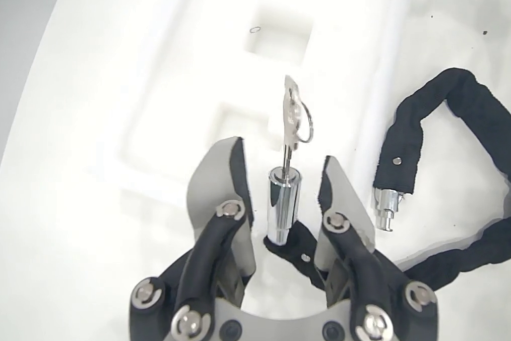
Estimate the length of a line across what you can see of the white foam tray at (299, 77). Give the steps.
Actual size ≈ 20.2 cm
Edges: (143, 42), (386, 97)
Size in pixels = √((386 − 143)² + (97 − 42)²) = 249 px
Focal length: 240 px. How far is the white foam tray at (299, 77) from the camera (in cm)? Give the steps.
Distance from the camera = focal length × actual size / size in pixels = 240 × 20.2 / 249 = 19.5 cm
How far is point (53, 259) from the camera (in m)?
0.192
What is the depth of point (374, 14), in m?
0.209
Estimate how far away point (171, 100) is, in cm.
18.9
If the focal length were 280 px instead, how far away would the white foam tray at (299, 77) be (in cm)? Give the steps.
Distance from the camera = focal length × actual size / size in pixels = 280 × 20.2 / 249 = 22.7 cm
